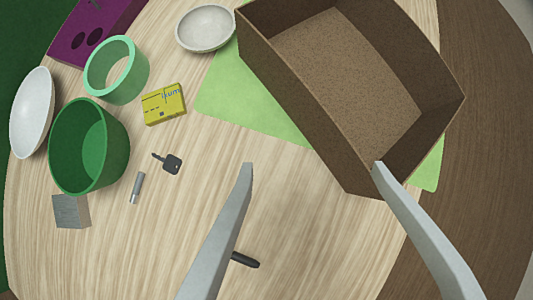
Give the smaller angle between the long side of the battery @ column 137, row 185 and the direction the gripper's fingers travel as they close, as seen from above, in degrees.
69
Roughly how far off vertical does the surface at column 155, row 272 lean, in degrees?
90
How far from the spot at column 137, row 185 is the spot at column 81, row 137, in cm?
13.2
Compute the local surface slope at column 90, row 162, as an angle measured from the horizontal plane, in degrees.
0
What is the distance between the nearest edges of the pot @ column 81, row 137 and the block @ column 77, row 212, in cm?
1.8
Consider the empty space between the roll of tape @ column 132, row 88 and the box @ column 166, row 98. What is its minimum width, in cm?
1.6
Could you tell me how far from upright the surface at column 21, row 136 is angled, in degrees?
48
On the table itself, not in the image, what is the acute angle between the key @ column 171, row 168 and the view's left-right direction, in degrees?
25
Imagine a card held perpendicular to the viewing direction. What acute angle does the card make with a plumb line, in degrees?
84
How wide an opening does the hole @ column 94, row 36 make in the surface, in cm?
3.6
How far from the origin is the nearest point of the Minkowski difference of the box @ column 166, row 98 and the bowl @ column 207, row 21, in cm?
4.4
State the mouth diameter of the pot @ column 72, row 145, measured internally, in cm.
11.4
